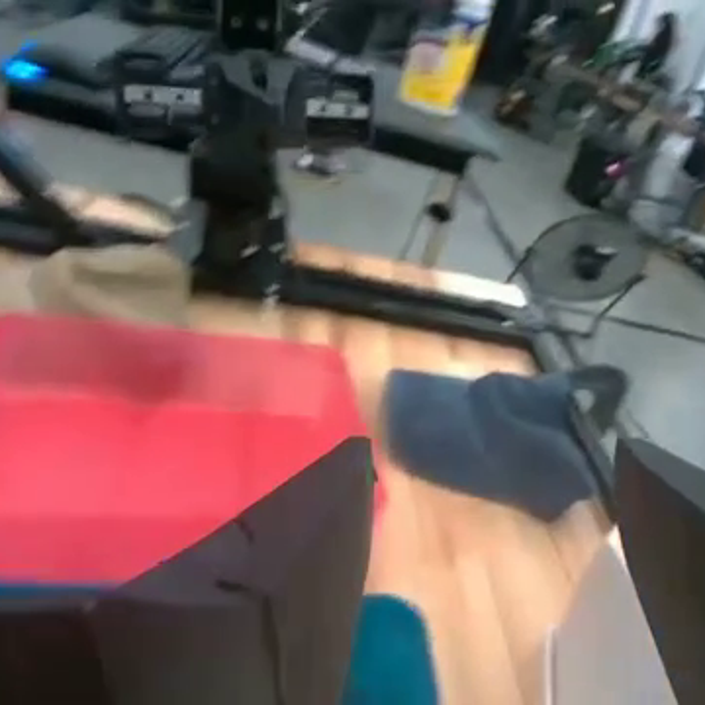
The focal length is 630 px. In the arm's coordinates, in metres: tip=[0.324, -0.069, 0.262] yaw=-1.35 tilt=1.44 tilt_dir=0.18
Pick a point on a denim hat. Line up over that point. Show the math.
Denim hat: pixel (480, 431)
Spot straight below the gripper: below the picture
Offset right in the picture ≈ 0.096 m
Offset up in the picture ≈ 0.360 m
Picture right, in the arm's axes = (cos(yaw), sin(yaw)) = (cos(-1.35), sin(-1.35)) = (0.219, -0.976)
Picture up, in the arm's axes = (-sin(yaw), cos(yaw)) = (0.976, 0.219)
Move = offset right × picture right + offset up × picture up = 0.096 × (0.219, -0.976) + 0.360 × (0.976, 0.219) = (0.372, -0.015) m
New position = tip + move = (0.324, -0.069) + (0.372, -0.015) = (0.696, -0.084) m
Length of the move = √(0.372² + (-0.015)²) = 0.372 m
Lined up to begin with (within 0.02 m)? 0.372 ≥ 0.02, so no
